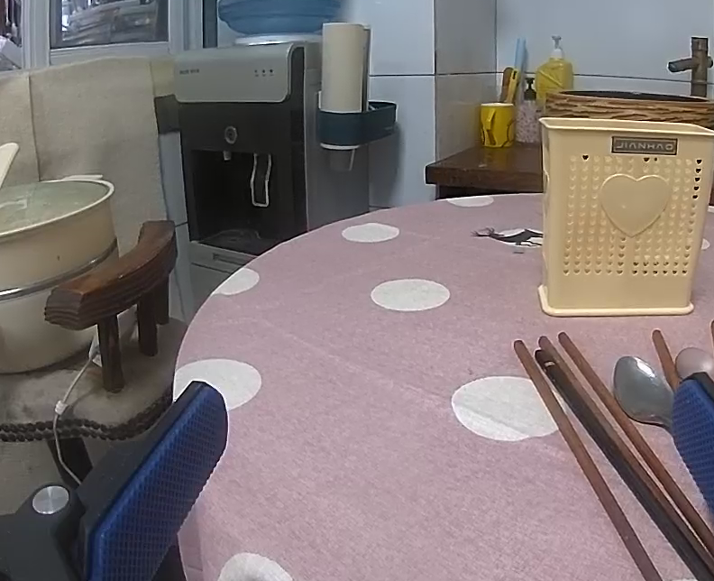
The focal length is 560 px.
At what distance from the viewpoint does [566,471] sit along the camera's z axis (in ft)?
0.864

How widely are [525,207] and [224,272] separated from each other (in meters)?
0.677

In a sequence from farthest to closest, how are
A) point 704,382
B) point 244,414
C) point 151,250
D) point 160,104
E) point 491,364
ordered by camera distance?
point 160,104, point 151,250, point 491,364, point 244,414, point 704,382

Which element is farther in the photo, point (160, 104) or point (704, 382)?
point (160, 104)

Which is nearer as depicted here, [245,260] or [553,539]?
[553,539]

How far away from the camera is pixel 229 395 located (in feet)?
1.171

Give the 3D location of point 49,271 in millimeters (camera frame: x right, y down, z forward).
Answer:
(-335, -11, 533)

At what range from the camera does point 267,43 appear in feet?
3.122

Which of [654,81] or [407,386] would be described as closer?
[407,386]

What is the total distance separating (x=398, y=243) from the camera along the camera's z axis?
63.3 centimetres

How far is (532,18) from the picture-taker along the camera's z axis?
4.164 ft

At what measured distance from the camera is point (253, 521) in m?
0.251

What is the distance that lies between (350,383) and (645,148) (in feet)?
0.896

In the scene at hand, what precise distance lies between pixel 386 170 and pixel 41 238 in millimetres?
829

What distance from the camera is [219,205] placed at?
3.811 ft

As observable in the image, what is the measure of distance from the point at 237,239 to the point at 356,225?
0.537 meters

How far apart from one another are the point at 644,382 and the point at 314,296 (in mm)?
296

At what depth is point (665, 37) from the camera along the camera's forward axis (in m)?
1.109

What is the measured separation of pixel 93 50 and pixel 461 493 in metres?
1.073

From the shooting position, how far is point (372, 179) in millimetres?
1237

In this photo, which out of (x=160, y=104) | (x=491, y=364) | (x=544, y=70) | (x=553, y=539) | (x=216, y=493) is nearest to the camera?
(x=553, y=539)

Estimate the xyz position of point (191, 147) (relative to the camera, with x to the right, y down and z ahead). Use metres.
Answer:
(-0.356, -0.290, 1.108)

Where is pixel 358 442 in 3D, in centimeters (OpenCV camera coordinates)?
(-0.1, 8.6, 30.7)
